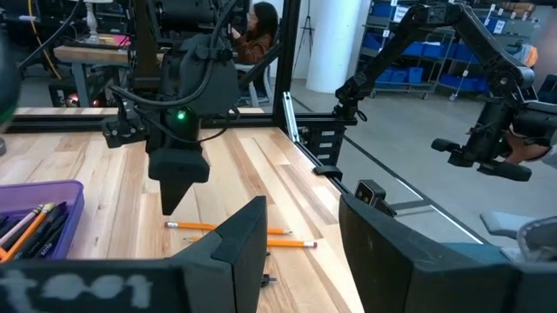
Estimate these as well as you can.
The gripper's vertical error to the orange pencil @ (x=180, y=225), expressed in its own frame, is 18 cm down.
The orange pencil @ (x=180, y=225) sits 36 cm from the gripper's fingertips.
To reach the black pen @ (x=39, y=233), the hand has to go left.
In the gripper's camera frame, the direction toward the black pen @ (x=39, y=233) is down.
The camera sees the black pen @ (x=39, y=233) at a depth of 35 cm.
